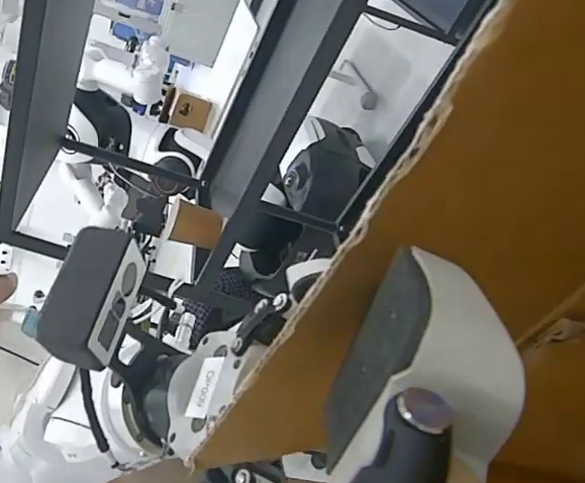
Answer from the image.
In this photo, of the spot at (x=148, y=454) and the spot at (x=238, y=204), the more distant one is the spot at (x=238, y=204).
The photo places the spot at (x=152, y=101) at a depth of 144.4 cm.
Along the camera's viewing axis, the spot at (x=504, y=358) is 9.0 cm out.
The depth of the spot at (x=28, y=148) exceeds that of the spot at (x=91, y=256) by 38.9 cm.
